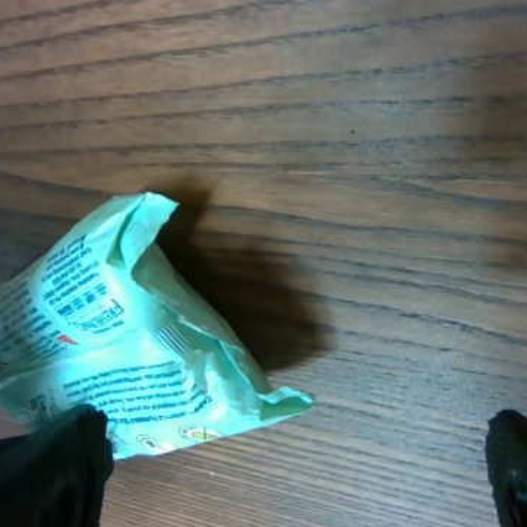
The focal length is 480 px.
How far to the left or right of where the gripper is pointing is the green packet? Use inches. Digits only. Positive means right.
-2.2
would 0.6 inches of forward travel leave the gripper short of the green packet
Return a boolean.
True
